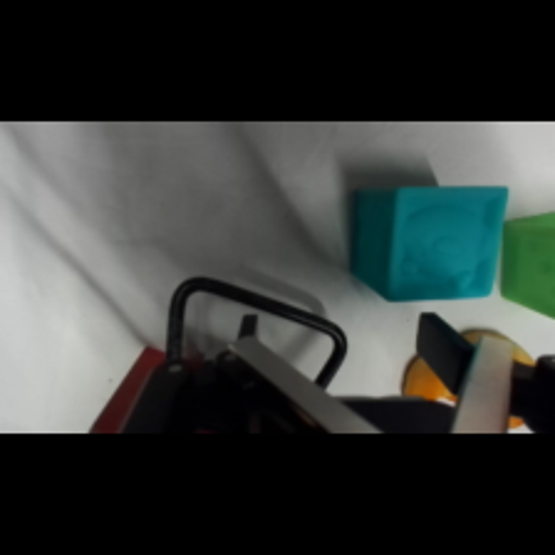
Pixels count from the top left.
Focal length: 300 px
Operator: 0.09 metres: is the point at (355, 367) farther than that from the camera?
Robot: Yep.
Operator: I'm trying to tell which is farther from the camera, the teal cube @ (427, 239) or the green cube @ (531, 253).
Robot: green cube
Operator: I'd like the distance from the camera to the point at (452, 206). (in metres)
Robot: 0.143
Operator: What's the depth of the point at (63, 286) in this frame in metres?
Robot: 0.180
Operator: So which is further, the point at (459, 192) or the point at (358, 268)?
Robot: point at (358, 268)
